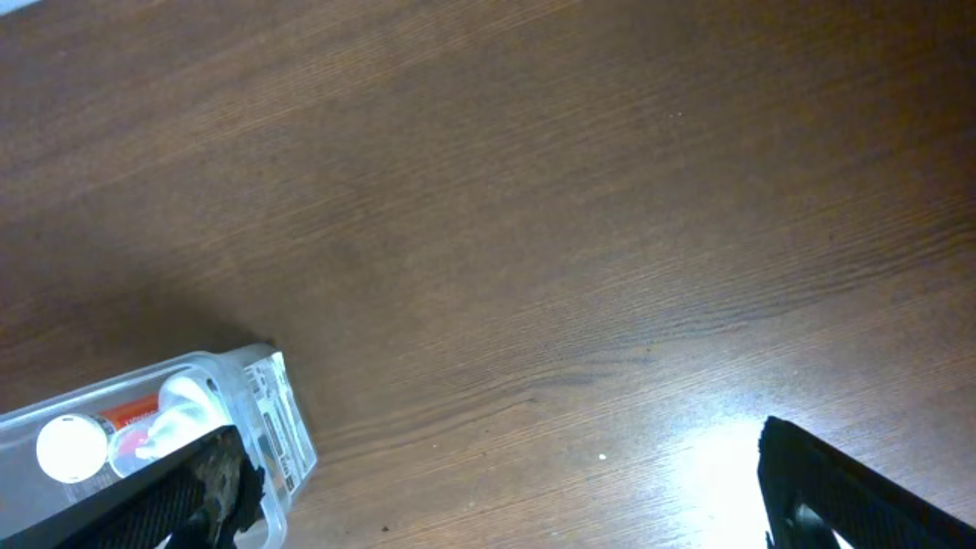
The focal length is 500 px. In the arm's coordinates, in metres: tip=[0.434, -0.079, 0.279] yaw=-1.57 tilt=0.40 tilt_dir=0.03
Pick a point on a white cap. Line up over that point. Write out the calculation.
White cap: pixel (72, 439)
Going straight down, the gripper lands at: (490, 307)
Offset right in the image ≈ -0.212 m
Offset up in the image ≈ -0.056 m
Image right, in the arm's axes = (cos(yaw), sin(yaw)) = (cos(-1.57), sin(-1.57)) = (0.001, -1.000)
Image up, in the arm's axes = (-sin(yaw), cos(yaw)) = (1.000, 0.001)
Move = offset right · image right + offset up · image up = -0.212 · (0.001, -1.000) + (-0.056) · (1.000, 0.001) = (-0.056, 0.212) m
New position = tip + move = (0.434, -0.079) + (-0.056, 0.212) = (0.378, 0.133) m
Length of the move = √((-0.056)² + 0.212²) = 0.219 m
Lined up already (within 0.02 m)? 0.219 ≥ 0.02, so no
